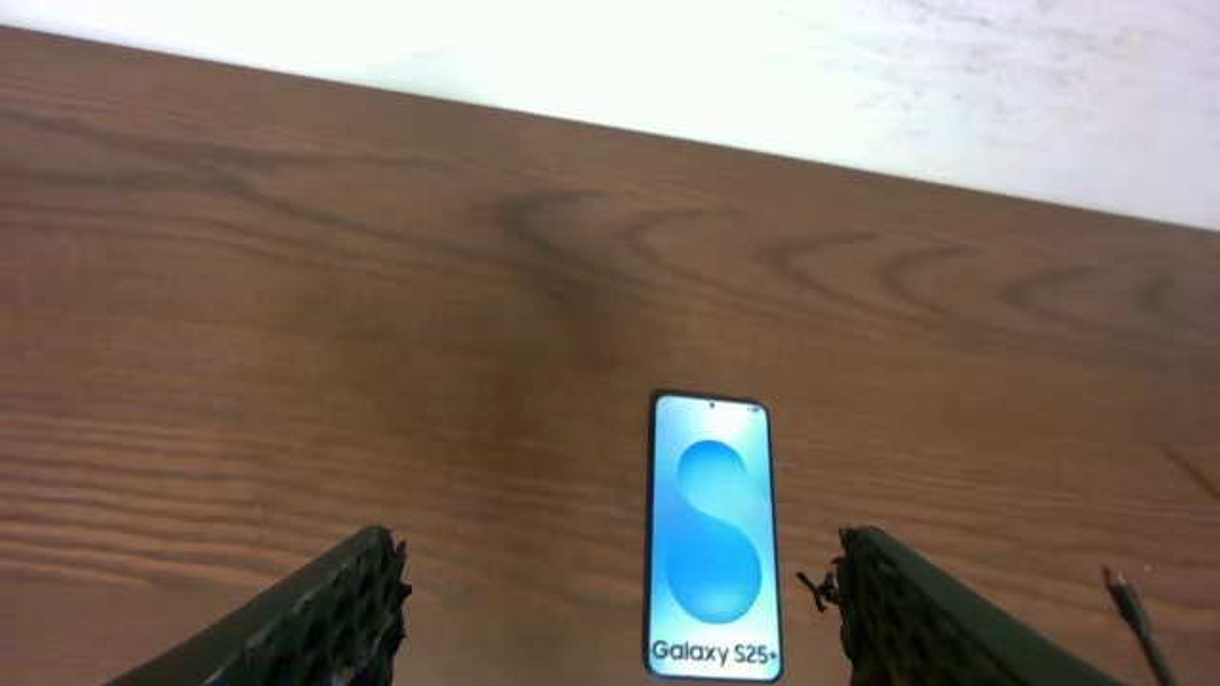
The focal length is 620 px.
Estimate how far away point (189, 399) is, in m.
0.337
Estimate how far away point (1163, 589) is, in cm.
40.0
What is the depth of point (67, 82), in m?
0.410
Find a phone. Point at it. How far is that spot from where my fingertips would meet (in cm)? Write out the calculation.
Where the fingertips would meet: at (608, 563), depth ≈ 9.5 cm
Phone: at (713, 555), depth ≈ 34.5 cm
Forward = object depth - fingertip depth = 34.5 - 9.5 = 25.0 cm
Right of the fingertips ≈ 5.6 cm
Down from the fingertips ≈ 8.4 cm
Distance = √(forward² + right² + down²) = √(25.0² + 5.6² + 8.4²) = 27.0 cm
